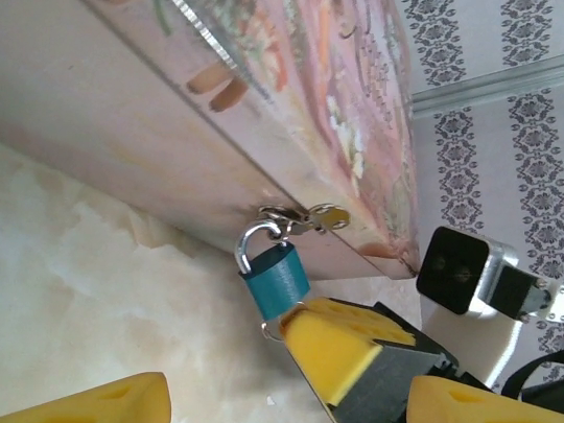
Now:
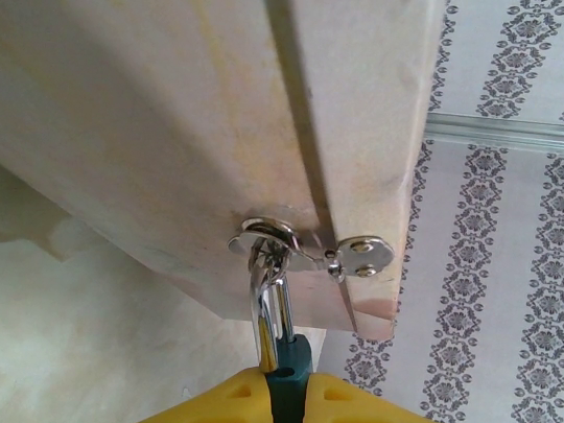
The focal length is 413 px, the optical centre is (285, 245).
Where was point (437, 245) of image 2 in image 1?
[507, 203]
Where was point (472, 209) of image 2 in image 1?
[532, 157]
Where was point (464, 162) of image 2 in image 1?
[508, 116]
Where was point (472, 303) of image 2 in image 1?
[563, 248]
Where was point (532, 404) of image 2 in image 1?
out of view
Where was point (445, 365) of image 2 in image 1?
hidden
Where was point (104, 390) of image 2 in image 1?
[244, 358]
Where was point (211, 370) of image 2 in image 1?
hidden
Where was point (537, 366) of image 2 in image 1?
out of view
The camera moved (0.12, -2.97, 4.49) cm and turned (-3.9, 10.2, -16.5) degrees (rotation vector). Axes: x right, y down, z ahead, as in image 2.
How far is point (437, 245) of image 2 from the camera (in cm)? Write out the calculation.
In image 1: (507, 203)
Lens distortion: small
With the camera's turn undone = (507, 203) rotated by (3.9, -10.2, 16.5) degrees = (427, 229)
Parallax in y = 229 − 245 = -16 px
Pixels from centre = 229 − 245 = -16 px
Depth = (focal length × move down − pixels from centre × move ahead) ÷ parallax = (413 × (-2.97) − (-16) × 4.49) ÷ (-16) = (-1226.61 − (-71.84)) ÷ (-16) = -1154.77 ÷ (-16) = 72.2 cm
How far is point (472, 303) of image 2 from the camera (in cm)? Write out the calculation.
In image 1: (563, 248)
Lens distortion: small
With the camera's turn undone = (563, 248) rotated by (3.9, -10.2, 16.5) degrees = (460, 283)
Parallax in y = 283 − 303 = -20 px
Pixels from centre = 283 − 245 = 38 px
Depth = (focal length × move down − pixels from centre × move ahead) ÷ parallax = (413 × (-2.97) − 38 × 4.49) ÷ (-20) = (-1226.61 − 170.62) ÷ (-20) = -1397.23 ÷ (-20) = 69.9 cm
